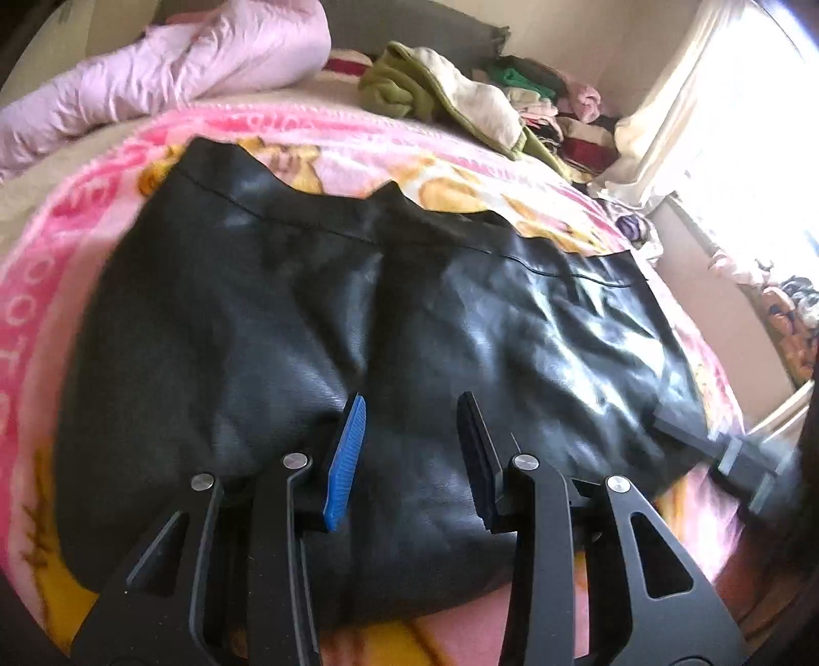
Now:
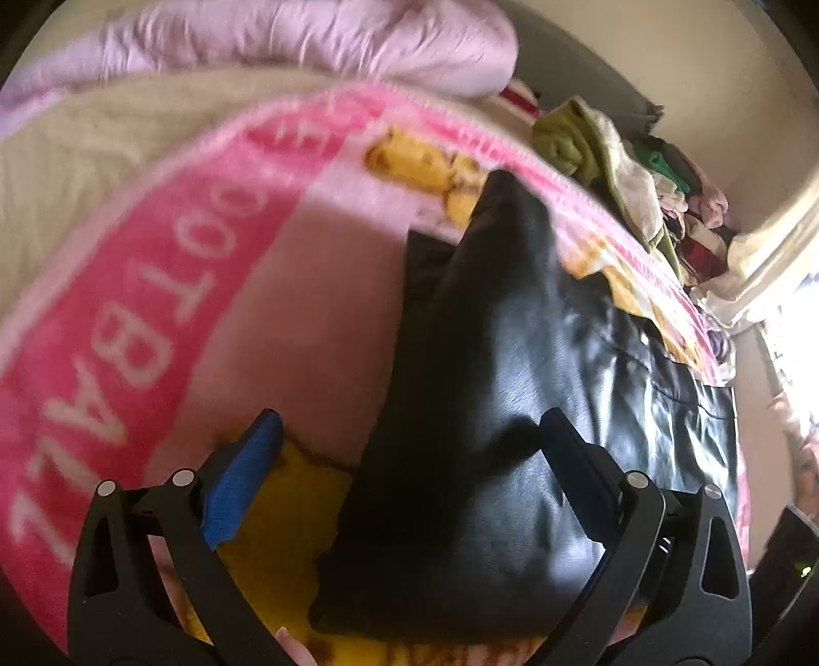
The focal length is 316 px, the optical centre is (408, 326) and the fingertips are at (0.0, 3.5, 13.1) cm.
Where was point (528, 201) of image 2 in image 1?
[194, 154]
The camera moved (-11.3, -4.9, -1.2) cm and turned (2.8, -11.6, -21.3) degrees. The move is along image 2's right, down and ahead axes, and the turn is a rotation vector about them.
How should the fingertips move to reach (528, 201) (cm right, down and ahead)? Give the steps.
Same point in image 1: (194, 154)
Lens distortion: too large to triangulate
Estimated depth ≈ 16.6 cm
Right of the camera ≈ 7.0 cm
Down from the camera ≈ -7.3 cm
From the fingertips = (right, down, depth) - fingertips = (7.0, -7.3, 16.6) - (0.0, 3.5, 13.1) = (7.0, -10.8, 3.5) cm
Between the fingers? no
